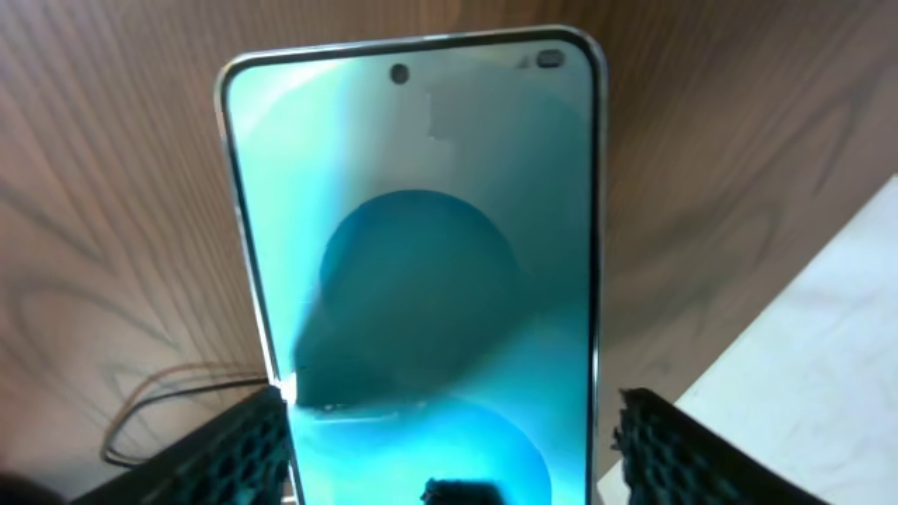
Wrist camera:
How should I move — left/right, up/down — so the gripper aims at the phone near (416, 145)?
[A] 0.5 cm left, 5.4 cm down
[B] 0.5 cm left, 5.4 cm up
B

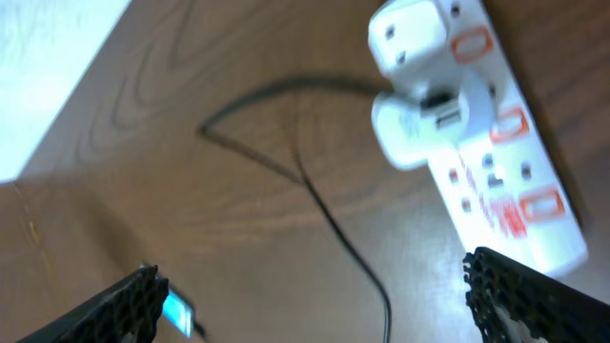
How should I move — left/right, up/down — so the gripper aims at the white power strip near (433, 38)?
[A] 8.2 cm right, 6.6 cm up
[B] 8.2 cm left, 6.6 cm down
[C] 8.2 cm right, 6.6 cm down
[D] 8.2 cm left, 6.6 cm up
A

